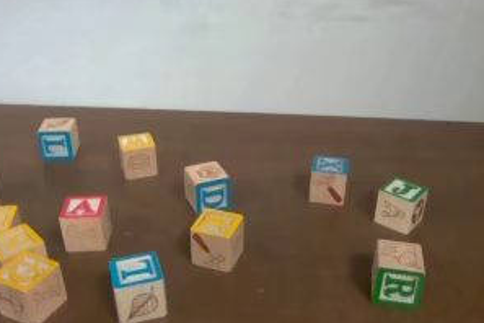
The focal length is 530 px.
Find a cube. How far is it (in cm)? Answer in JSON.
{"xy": [136, 269], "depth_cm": 32.9}
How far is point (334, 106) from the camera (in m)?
0.617
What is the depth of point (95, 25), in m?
0.583
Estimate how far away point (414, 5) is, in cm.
55.4
